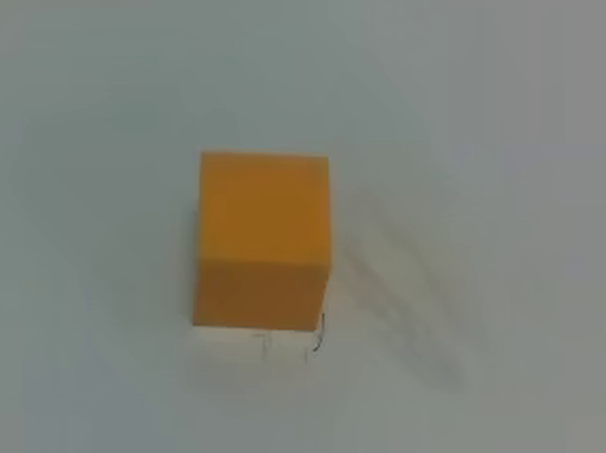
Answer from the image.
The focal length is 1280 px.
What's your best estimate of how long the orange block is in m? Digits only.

0.052

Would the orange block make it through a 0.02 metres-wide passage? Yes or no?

no

